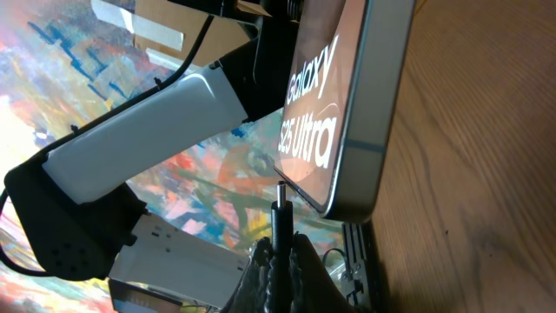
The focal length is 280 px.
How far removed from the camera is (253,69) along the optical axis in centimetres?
22.5

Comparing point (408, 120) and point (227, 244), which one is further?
point (227, 244)

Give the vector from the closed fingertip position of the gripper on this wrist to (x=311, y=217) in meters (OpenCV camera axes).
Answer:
(0.145, 0.217, 1.041)

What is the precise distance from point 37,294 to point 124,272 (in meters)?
2.394

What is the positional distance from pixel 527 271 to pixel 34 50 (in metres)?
1.123

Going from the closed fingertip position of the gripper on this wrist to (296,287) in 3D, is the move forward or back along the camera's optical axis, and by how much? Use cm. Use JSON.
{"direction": "back", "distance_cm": 3.0}

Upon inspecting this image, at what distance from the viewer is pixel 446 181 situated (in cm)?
37.9

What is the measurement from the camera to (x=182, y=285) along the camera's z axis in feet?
0.993

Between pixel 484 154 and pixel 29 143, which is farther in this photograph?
pixel 29 143

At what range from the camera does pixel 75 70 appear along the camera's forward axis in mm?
817

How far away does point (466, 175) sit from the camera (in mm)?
353

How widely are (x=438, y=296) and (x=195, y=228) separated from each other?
43.17 inches

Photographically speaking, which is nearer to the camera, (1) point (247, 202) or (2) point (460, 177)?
(2) point (460, 177)

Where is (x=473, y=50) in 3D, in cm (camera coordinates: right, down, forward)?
(29.5, -15.5, 41.5)

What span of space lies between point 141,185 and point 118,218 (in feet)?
3.071

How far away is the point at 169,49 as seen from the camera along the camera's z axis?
28.95 inches

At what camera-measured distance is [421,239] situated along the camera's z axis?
383 millimetres

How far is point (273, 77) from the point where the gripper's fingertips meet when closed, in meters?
0.161

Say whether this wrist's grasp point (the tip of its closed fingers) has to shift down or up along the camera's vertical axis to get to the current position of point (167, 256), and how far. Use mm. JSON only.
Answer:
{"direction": "down", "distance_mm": 72}

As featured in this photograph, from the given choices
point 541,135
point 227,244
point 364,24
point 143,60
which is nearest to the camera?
point 364,24

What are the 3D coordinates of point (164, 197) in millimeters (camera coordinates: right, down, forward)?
(-460, 177, 1167)

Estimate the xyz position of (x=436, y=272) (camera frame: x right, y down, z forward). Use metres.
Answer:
(0.198, 0.144, 0.344)

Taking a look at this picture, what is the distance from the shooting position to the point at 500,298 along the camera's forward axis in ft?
0.882

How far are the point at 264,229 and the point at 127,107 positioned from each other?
1.049 meters

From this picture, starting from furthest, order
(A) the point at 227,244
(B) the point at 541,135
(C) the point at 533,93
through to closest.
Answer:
(A) the point at 227,244
(C) the point at 533,93
(B) the point at 541,135

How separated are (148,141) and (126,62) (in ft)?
2.200

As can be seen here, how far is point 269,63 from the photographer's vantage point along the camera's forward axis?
0.719ft
